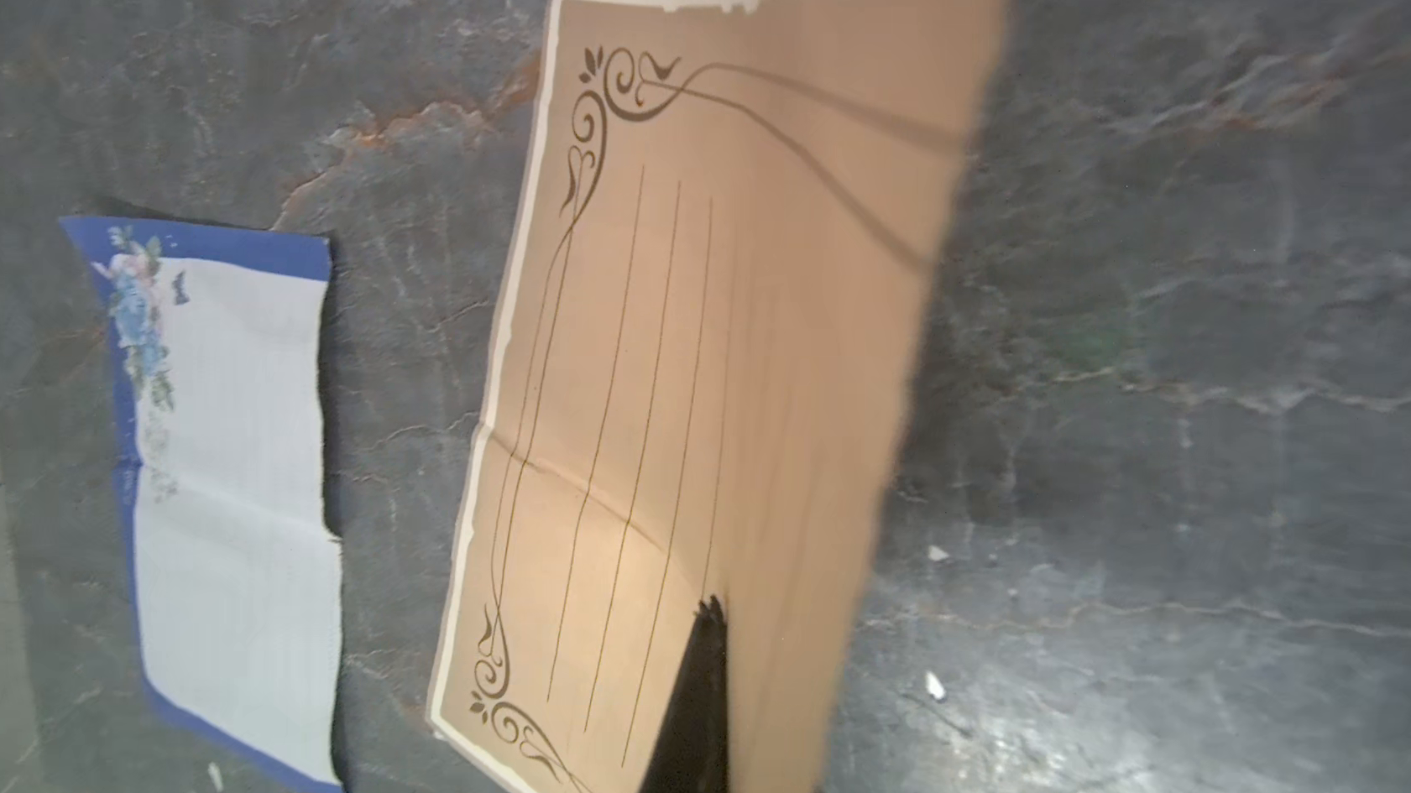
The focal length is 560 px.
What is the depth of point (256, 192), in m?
0.16
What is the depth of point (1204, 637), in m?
0.09
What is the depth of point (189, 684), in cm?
20.5
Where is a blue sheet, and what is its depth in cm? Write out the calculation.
Position in the image: (228, 455)
Edge pixels: (195, 224), (214, 738)
Span in the image = sqrt((214 - 195)**2 + (738 - 224)**2) = 514 px
True span ~ 17.2 cm
Depth = focal length * true span / span in the image = 560 * 17.2 / 514 = 18.7 cm
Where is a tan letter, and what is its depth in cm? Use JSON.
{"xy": [709, 300], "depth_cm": 11.2}
